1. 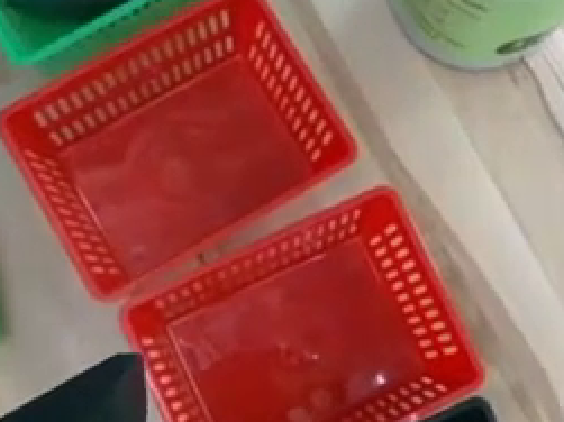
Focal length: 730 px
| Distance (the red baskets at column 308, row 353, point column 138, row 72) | 7.1 inches |
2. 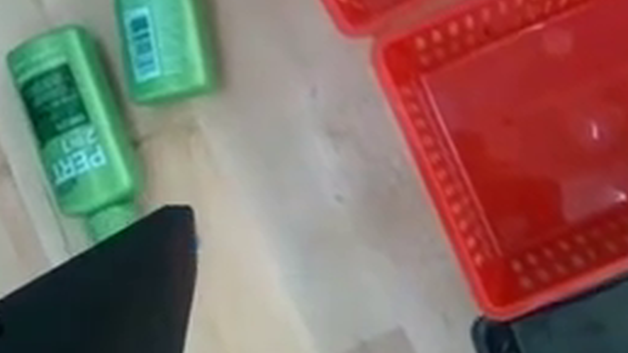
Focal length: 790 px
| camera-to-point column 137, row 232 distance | 3.8 inches |
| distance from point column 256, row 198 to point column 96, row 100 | 3.2 inches |
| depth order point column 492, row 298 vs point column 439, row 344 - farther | point column 439, row 344 |
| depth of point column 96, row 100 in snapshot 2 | 13.6 inches |
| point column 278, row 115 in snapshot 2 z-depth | 14.0 inches |
